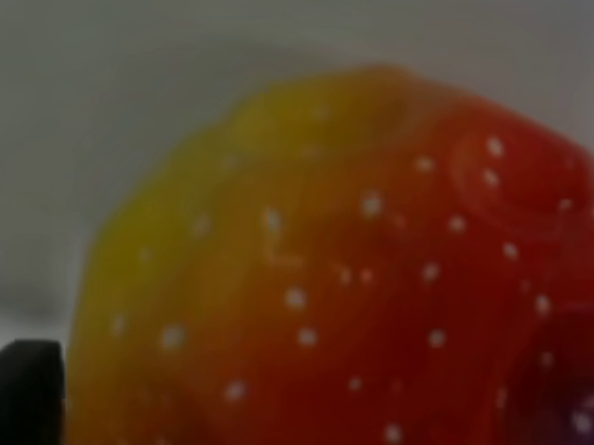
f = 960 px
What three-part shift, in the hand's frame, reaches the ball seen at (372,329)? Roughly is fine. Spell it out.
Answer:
left: zero centimetres, then up: three centimetres, then back: three centimetres
